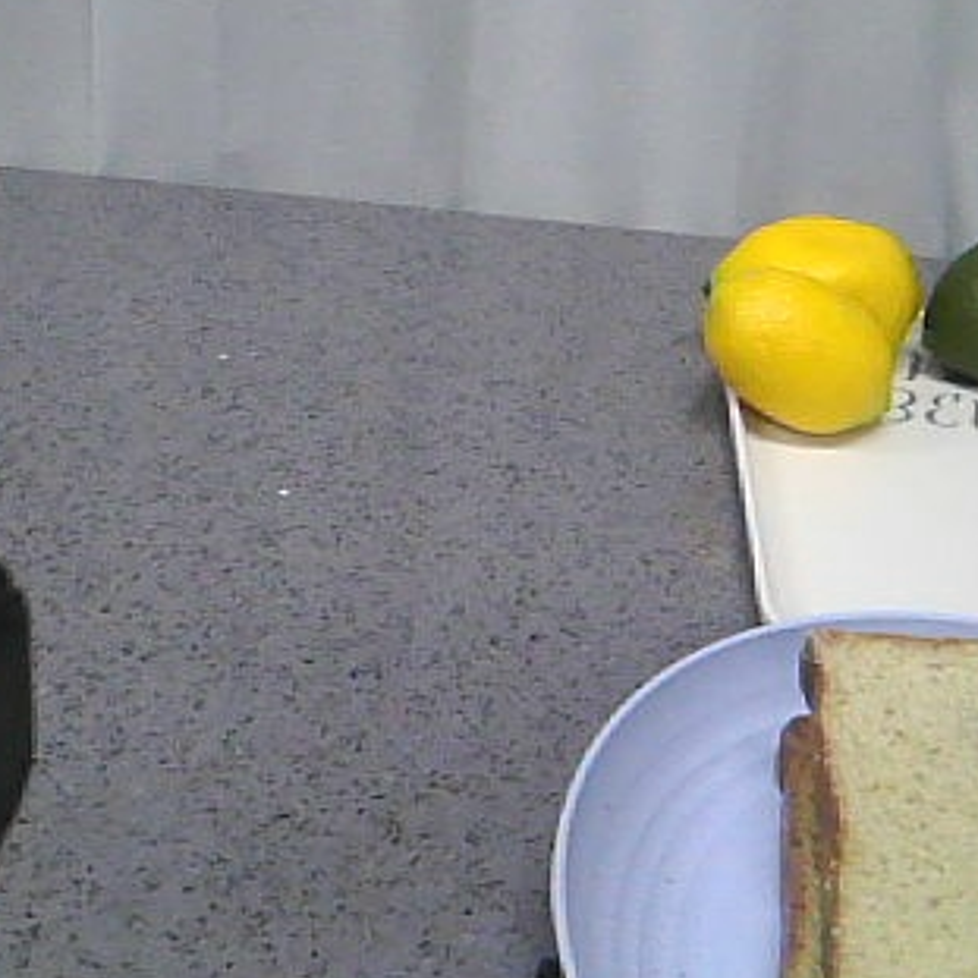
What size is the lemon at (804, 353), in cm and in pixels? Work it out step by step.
True size: about 7.4 cm
Edges: (710, 306), (887, 395)
Size in pixels = sqrt((887 - 710)^2 + (395 - 306)^2) = 198 px
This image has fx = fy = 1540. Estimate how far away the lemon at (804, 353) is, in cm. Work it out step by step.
Distance from the camera = focal length * true size / size in pixels = 1540 * 7.4 / 198 = 57.6 cm
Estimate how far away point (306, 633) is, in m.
0.46
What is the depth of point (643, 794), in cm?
39.0
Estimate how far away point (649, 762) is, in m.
0.40
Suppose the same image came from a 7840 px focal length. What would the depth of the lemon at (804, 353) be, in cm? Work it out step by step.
Distance from the camera = focal length * true size / size in pixels = 7840 * 7.4 / 198 = 293.0 cm
